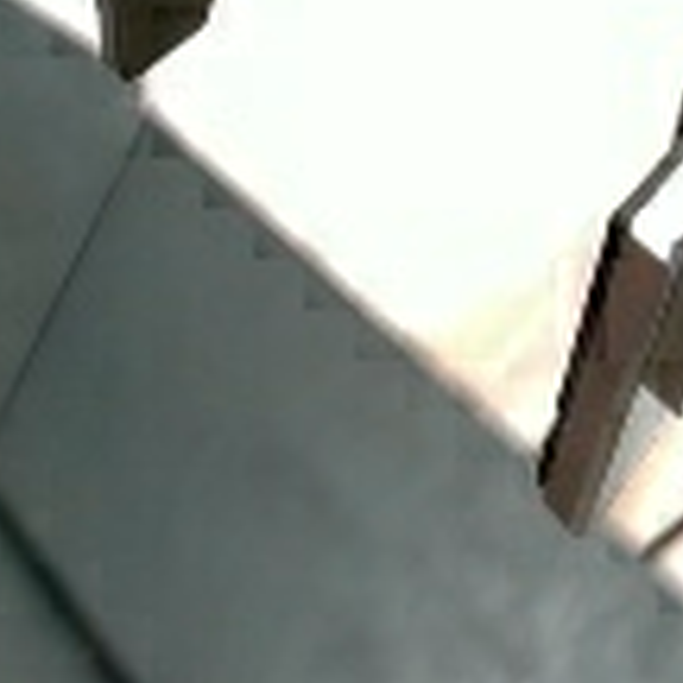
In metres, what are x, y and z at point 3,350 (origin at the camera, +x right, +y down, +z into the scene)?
(-0.176, 0.004, 0.506)

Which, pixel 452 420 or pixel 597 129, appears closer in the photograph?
pixel 452 420

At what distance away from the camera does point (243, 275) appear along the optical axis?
55.8 centimetres

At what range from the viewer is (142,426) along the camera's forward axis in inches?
19.62

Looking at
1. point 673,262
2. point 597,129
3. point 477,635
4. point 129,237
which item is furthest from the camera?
point 597,129

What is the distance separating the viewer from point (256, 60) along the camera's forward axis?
0.734 m

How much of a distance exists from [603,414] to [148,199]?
1.654 feet

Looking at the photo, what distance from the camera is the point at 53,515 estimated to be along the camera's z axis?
1.537 feet

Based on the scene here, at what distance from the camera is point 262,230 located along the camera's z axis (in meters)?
0.579

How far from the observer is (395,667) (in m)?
0.429

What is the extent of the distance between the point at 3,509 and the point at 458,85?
35.9 cm

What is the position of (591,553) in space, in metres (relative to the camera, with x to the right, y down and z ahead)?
(0.115, 0.074, 0.463)

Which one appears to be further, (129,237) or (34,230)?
(129,237)

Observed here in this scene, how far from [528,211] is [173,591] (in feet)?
0.980

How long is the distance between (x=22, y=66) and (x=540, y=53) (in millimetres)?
319

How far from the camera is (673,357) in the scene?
106mm

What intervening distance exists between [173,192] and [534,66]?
0.236 m

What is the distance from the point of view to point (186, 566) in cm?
45.4

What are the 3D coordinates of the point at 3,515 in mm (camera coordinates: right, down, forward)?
(-166, 64, 474)

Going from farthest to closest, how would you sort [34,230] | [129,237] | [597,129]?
[597,129] > [129,237] > [34,230]

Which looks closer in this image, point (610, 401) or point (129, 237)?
point (610, 401)

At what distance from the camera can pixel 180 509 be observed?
47.2 centimetres

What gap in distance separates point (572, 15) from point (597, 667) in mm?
333
